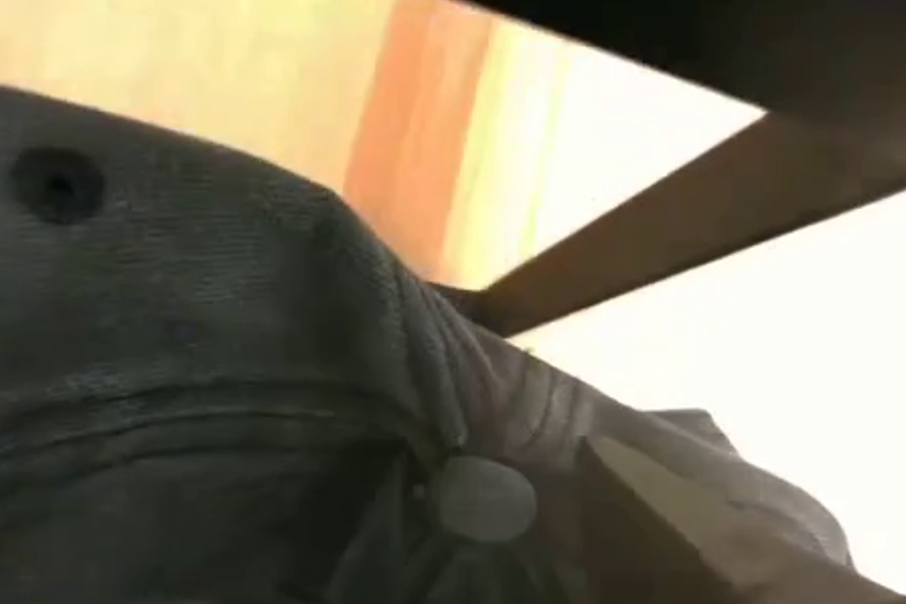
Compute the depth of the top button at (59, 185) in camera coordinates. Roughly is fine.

5 in

